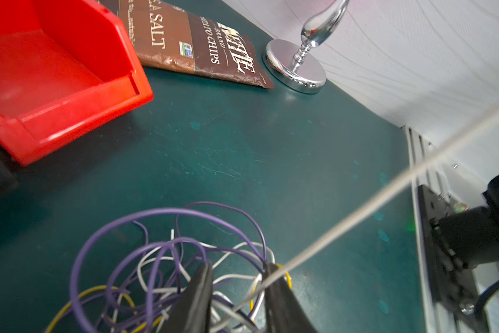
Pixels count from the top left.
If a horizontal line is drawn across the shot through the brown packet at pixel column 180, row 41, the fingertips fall below it.
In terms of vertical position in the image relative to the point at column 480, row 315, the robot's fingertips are further up.
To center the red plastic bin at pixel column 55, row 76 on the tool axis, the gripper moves 19.1 centimeters to the left and 7.3 centimeters up.
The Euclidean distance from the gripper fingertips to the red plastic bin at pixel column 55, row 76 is 25.8 centimeters.
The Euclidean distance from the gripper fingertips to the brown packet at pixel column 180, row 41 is 29.9 centimeters.
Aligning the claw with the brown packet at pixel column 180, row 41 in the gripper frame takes 8.3 centimeters to the left and 10.9 centimeters up.
